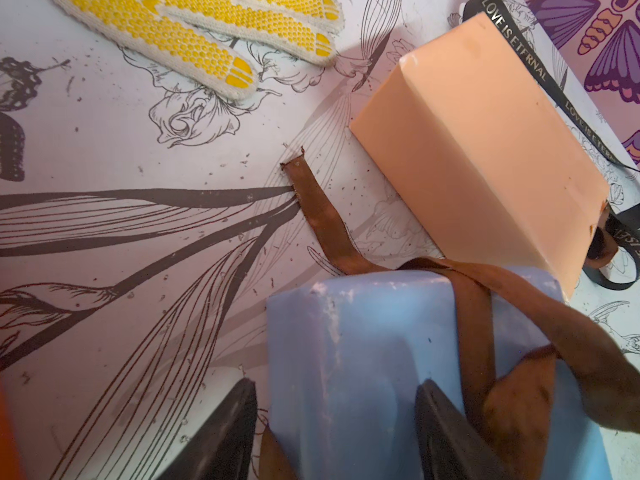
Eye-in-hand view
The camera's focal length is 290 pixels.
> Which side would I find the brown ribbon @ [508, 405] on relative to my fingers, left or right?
Right.
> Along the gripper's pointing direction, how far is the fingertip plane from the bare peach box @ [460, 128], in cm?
11.5 centimeters.
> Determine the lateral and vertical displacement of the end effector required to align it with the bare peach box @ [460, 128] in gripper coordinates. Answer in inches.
Right: 2.9 inches / up: 2.5 inches.
